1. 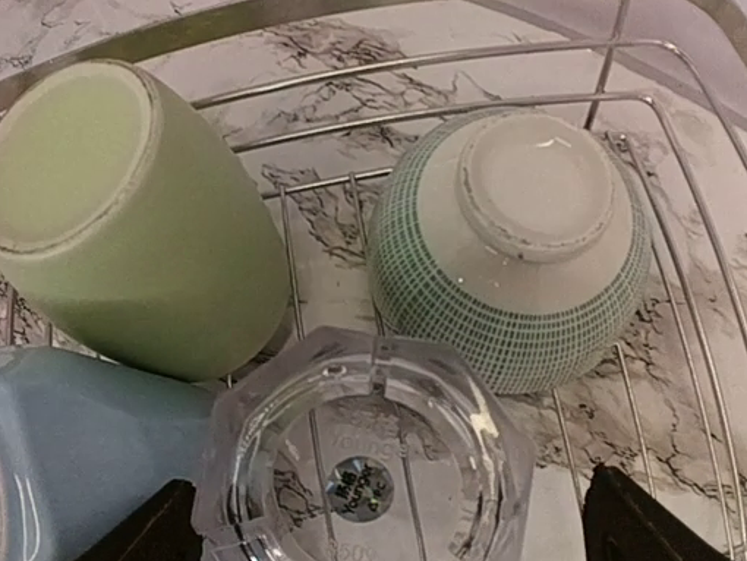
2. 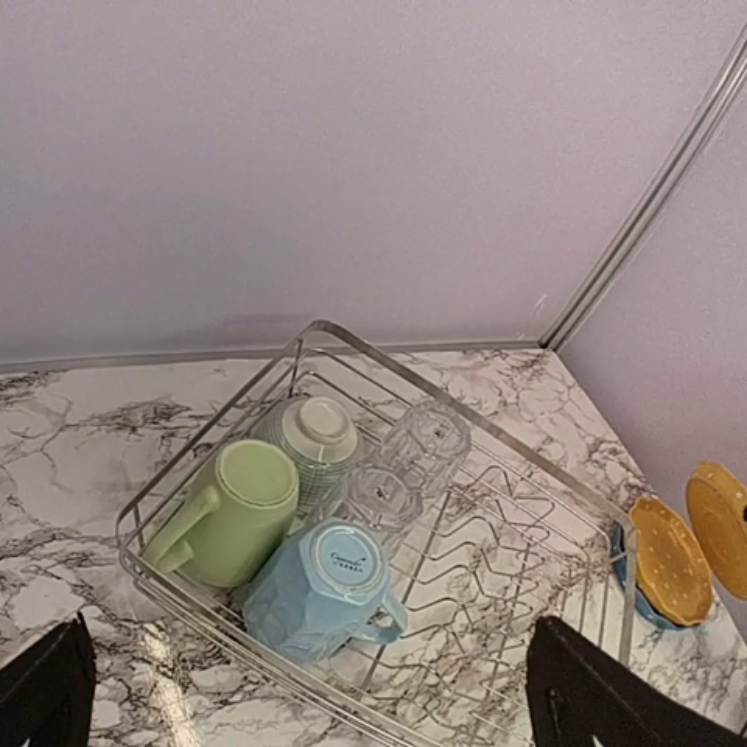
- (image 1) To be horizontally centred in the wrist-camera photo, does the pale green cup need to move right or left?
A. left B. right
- B
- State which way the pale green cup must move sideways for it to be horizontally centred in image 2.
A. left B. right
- B
